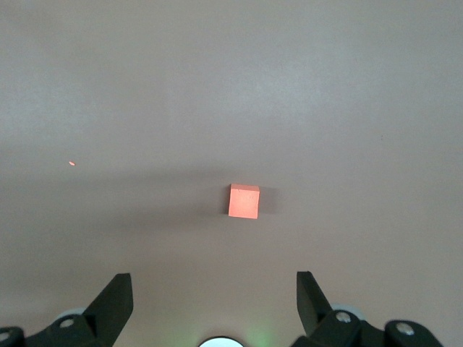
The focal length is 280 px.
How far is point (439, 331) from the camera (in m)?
0.708
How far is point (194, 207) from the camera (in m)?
0.659
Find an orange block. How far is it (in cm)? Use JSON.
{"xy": [243, 206], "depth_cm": 59.3}
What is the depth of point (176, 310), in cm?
71.2
